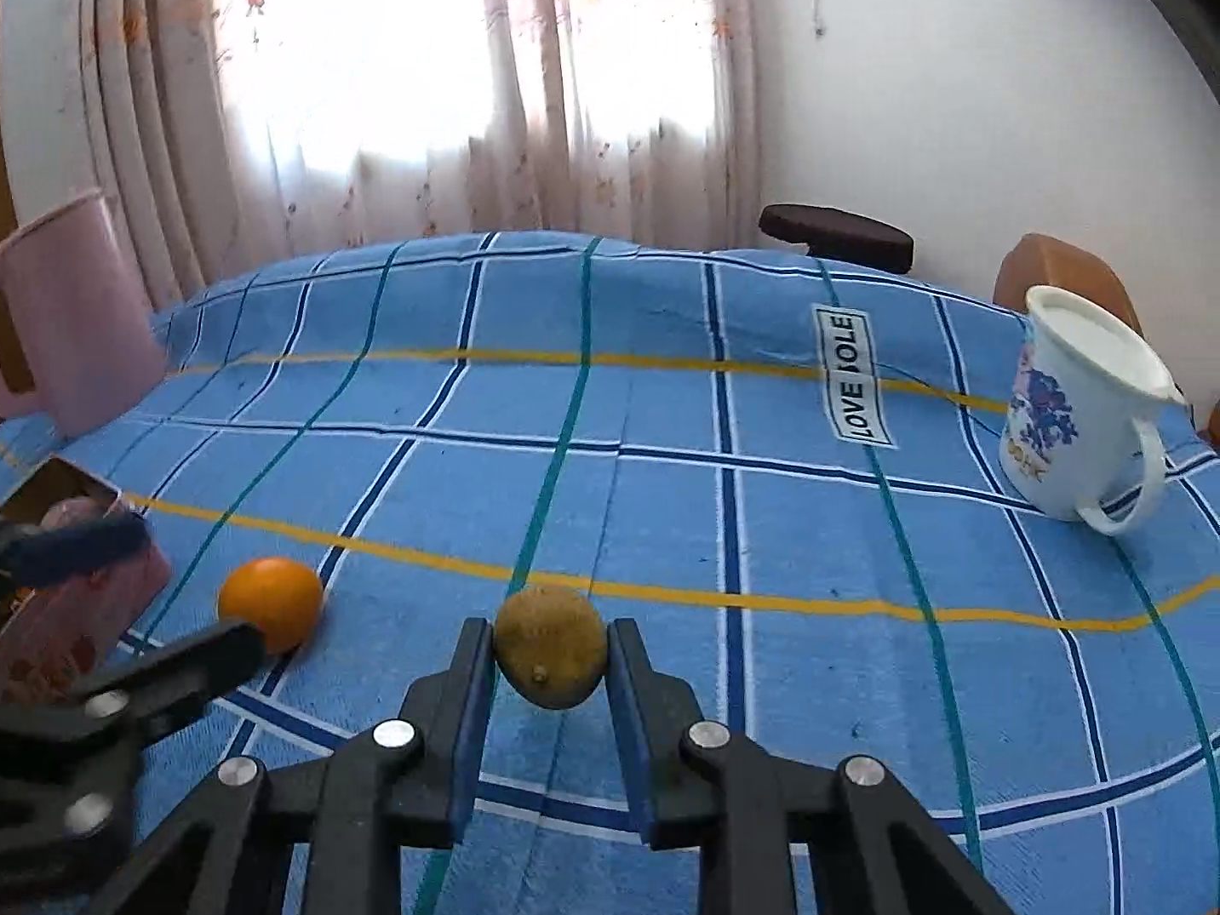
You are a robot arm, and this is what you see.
Query: To pick up the dull brown oval fruit, how wide is it across?
Result: 2.4 cm
Query: Which has the larger distance to the camera, the dull brown oval fruit or the blue cloth?
Result: The blue cloth
